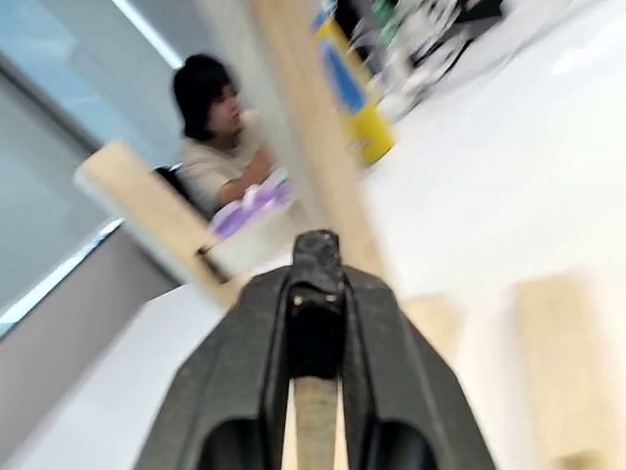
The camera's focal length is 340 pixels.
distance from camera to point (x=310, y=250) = 92 mm.
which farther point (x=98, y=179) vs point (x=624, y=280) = Point (x=98, y=179).
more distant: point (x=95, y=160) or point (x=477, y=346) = Point (x=95, y=160).
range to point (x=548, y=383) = 170 mm.
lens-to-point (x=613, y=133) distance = 280 mm.
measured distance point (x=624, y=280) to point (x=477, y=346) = 84 mm.
